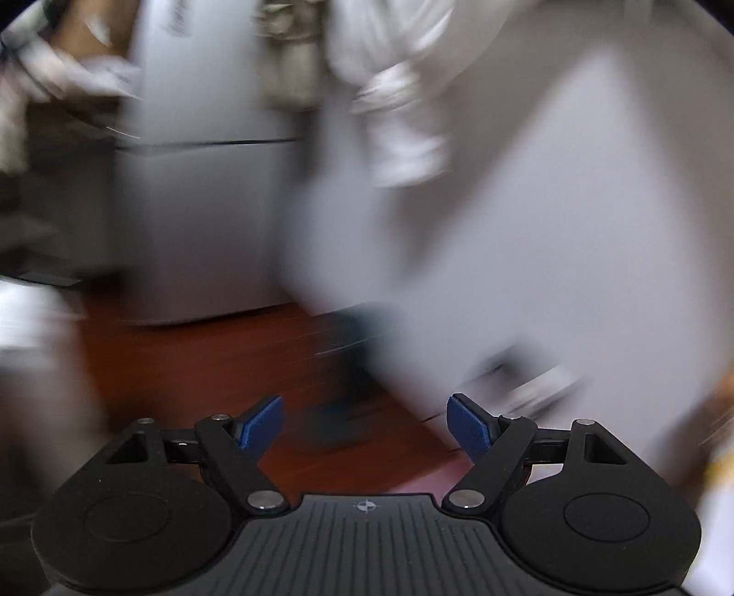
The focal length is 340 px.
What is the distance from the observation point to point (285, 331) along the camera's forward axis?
3.865 feet

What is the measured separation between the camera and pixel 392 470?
734mm

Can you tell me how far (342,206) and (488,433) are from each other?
37.62 inches

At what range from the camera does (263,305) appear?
122.5 centimetres

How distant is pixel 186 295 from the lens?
105.1cm

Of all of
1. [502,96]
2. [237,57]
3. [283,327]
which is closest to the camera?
[502,96]

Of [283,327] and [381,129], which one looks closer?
[381,129]

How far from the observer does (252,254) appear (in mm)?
1102

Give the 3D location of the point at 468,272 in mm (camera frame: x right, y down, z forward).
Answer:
(204, -98, 679)

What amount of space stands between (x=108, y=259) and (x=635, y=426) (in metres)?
1.931

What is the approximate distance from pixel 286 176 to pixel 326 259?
31.1 cm

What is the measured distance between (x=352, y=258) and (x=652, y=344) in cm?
81.6

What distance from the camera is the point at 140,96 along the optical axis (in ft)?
2.202

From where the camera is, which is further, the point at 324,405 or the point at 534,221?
the point at 324,405

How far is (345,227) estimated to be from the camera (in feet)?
3.255

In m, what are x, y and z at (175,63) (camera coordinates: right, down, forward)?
(-0.562, -0.741, 0.653)

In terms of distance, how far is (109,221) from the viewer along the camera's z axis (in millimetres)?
1177

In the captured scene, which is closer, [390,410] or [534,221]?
[534,221]

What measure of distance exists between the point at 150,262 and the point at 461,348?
965 mm

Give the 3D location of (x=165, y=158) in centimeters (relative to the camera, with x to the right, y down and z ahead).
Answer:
(-60.5, -47.9, 79.8)

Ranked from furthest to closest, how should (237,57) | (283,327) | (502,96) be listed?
1. (283,327)
2. (237,57)
3. (502,96)

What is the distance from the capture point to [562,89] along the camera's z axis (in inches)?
15.41

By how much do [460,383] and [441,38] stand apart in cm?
70.7
